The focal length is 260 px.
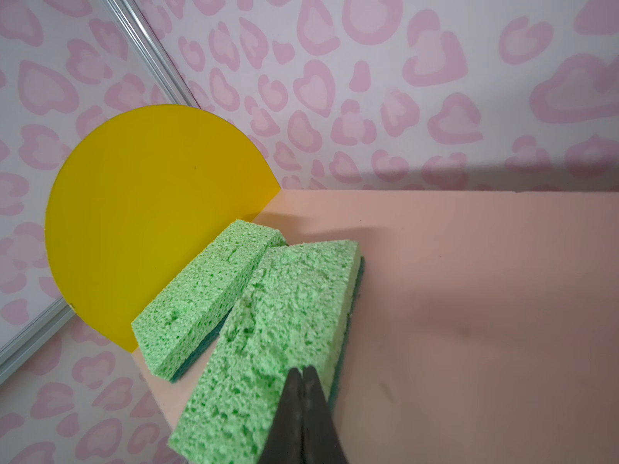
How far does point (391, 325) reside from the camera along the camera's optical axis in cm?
13.0

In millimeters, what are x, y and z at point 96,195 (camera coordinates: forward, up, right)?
(177, 24, -149)

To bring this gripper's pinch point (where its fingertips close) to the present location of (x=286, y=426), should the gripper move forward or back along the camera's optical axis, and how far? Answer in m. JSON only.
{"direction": "back", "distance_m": 0.028}

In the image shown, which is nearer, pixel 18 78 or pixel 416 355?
pixel 416 355

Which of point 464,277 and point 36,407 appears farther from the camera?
point 36,407

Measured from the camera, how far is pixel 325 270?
0.14 m

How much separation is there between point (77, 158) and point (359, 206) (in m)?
0.20

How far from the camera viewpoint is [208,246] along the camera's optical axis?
0.22 meters

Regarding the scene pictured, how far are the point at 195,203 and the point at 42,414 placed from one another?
1.632 ft

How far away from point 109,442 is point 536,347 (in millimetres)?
699

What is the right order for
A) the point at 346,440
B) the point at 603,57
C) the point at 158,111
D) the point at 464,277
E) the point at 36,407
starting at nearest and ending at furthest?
the point at 346,440 → the point at 464,277 → the point at 158,111 → the point at 603,57 → the point at 36,407

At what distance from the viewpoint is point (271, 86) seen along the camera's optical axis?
43.5 centimetres

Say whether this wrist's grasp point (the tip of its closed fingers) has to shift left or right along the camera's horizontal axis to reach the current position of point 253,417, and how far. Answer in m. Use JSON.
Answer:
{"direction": "left", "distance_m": 0.018}

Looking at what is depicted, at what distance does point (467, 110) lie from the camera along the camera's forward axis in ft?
1.05

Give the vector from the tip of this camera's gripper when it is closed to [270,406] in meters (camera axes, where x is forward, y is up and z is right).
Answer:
(0.006, -0.012, -0.011)

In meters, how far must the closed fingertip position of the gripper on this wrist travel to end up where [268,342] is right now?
0.03

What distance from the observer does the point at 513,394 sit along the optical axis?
0.09 metres

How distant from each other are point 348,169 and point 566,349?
39.7 cm

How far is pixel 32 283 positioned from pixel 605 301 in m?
0.63

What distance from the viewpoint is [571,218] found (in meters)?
0.13

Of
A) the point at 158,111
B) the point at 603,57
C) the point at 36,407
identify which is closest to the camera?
the point at 158,111

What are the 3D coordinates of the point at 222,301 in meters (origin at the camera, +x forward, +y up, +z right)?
(0.173, -0.043, -0.059)

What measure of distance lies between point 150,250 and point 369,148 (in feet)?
1.11

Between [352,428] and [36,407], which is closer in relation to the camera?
[352,428]

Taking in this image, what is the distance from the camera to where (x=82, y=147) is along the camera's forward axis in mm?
169

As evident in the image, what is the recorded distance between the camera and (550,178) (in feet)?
1.05

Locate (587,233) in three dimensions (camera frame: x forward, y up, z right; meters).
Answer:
(0.123, 0.000, 0.127)
